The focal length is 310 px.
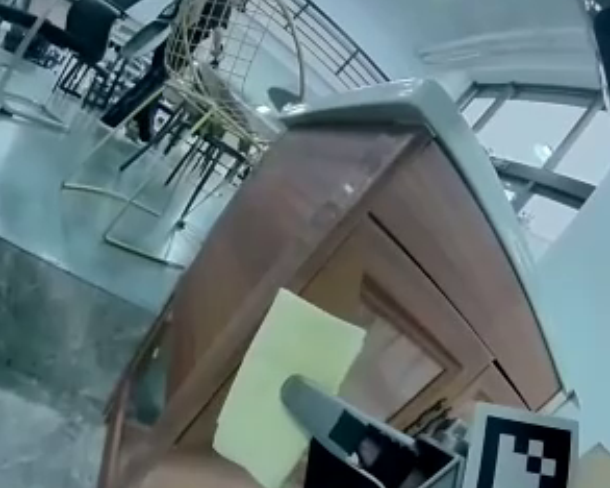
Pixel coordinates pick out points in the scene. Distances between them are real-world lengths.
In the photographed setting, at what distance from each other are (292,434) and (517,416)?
0.147 meters

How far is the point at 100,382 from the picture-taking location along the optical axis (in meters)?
0.582

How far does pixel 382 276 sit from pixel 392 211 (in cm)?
5.3

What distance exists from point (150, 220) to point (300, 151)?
2.868 ft

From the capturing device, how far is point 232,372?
0.239 m

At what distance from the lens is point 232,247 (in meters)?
0.405

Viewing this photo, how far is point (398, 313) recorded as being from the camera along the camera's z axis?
279 mm

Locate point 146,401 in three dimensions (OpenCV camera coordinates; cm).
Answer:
(-31.8, 30.0, 52.2)

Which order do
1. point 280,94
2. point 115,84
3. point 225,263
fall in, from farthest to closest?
point 115,84, point 280,94, point 225,263

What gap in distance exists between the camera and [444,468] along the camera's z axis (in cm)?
12.2

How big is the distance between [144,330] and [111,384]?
178 millimetres

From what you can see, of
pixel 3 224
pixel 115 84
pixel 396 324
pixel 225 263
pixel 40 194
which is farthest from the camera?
pixel 115 84

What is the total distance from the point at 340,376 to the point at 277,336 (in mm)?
55

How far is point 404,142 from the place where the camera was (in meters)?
0.224

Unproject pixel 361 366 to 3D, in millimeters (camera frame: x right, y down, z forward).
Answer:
(58, 116, 292)

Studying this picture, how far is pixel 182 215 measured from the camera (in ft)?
4.579

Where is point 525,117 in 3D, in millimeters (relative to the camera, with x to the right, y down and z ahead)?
(3227, -2038, 4393)

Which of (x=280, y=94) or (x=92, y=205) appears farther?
(x=280, y=94)

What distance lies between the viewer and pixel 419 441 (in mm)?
144

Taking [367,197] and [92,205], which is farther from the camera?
[92,205]

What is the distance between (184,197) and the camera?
1.782m

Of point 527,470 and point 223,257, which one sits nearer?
point 527,470

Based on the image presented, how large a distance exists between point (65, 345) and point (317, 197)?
0.623 meters
